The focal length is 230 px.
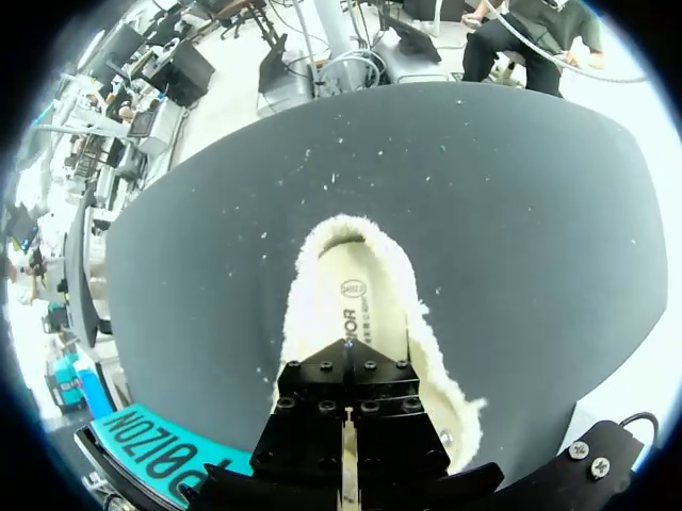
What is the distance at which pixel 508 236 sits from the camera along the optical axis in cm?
14.7

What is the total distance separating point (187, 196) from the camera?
0.212 meters

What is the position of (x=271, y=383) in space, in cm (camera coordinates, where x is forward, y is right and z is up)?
(18.2, -7.2, -11.5)

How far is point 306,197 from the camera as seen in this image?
0.588 ft

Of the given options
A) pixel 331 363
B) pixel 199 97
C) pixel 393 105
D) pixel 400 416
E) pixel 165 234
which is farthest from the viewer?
pixel 199 97

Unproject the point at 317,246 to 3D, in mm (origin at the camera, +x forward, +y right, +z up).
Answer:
(127, -17, 9)

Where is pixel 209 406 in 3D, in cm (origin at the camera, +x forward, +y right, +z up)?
(19.9, -17.3, -18.1)

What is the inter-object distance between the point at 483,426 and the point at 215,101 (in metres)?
2.027

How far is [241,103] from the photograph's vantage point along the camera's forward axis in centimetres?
108.4

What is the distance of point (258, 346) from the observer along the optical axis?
7.27 inches

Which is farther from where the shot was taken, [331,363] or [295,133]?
[295,133]

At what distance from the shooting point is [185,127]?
119.3 centimetres

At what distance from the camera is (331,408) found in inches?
2.56

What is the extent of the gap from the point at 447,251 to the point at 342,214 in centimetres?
8.5

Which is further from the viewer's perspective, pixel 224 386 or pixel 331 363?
pixel 224 386

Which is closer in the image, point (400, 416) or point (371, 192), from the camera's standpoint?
point (400, 416)

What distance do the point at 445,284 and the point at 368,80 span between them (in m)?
0.958

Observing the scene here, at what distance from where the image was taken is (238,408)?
0.623 ft

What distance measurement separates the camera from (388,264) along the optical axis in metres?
0.121

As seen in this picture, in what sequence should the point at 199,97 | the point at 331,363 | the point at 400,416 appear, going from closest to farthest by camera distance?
the point at 400,416 → the point at 331,363 → the point at 199,97

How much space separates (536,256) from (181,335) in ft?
1.240

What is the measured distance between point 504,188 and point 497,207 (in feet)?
0.065

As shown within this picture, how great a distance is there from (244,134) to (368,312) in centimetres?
22.1
